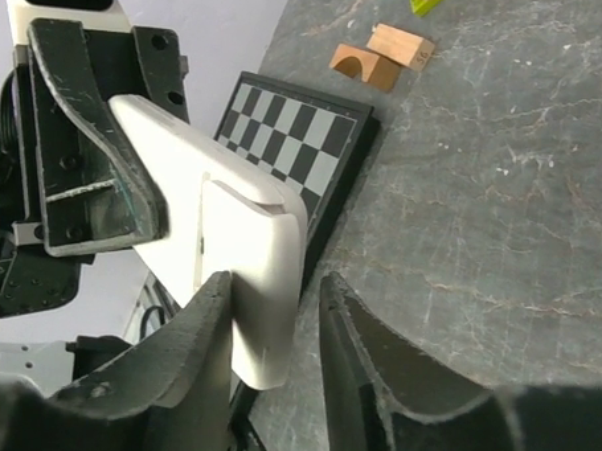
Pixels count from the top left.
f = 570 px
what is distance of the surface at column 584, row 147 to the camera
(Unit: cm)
32.4 cm
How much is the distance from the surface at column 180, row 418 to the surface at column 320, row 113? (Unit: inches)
19.1 in
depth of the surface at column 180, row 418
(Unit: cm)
6.7 cm
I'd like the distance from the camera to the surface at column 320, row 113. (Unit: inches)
21.0 in
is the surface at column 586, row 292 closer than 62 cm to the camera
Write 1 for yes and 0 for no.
1
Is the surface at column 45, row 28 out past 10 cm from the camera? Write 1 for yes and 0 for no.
1
